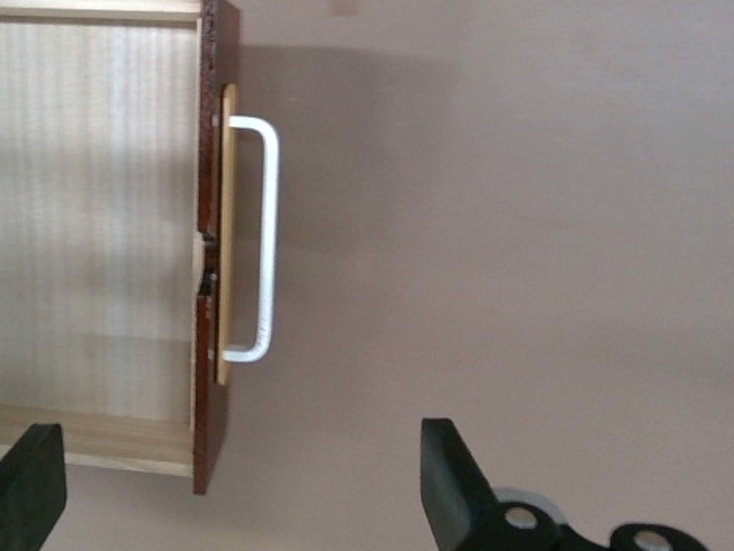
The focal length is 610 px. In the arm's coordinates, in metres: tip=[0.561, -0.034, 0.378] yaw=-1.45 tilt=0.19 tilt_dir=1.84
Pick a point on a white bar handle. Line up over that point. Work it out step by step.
White bar handle: at (266, 240)
Spot straight below the gripper: (347, 185)
Gap right in the image ≈ -0.047 m
Gap up in the image ≈ -0.021 m
Image right, in the arm's axes = (cos(yaw), sin(yaw)) = (cos(-1.45), sin(-1.45)) = (0.121, -0.993)
Image up, in the arm's axes = (-sin(yaw), cos(yaw)) = (0.993, 0.121)
Move = gap right × image right + gap up × image up = -0.047 × (0.121, -0.993) + (-0.021) × (0.993, 0.121) = (-0.027, 0.044) m
Target = tip + move = (0.561, -0.034) + (-0.027, 0.044) = (0.534, 0.010) m
Length of the move = √((-0.027)² + 0.044²) = 0.052 m
Lined up before moving (within 0.02 m)? 0.052 ≥ 0.02, so no
